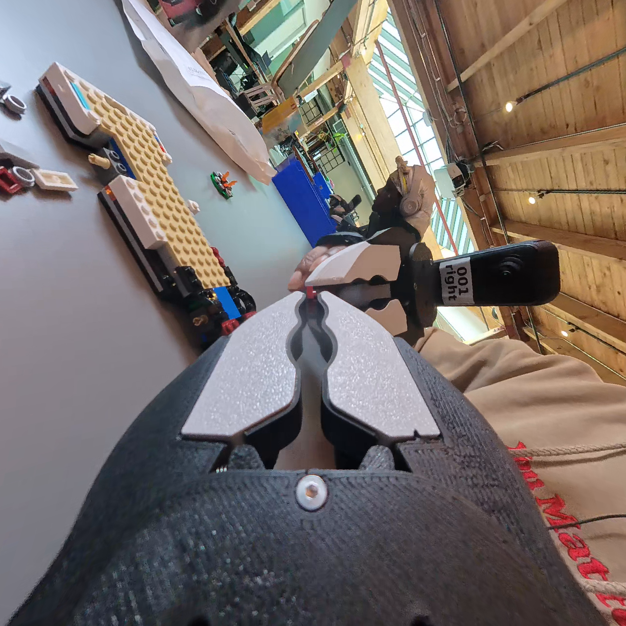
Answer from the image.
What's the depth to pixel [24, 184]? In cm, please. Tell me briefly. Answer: 11.2 cm.
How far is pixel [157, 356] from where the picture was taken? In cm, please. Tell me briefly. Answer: 13.5 cm, roughly.
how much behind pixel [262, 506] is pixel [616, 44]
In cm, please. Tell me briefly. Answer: Around 213.7 cm, I think.
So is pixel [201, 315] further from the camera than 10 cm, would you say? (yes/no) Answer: yes
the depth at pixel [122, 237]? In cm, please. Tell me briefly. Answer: 15.0 cm.
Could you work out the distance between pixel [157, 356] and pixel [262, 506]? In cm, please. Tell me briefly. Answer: 11.3 cm
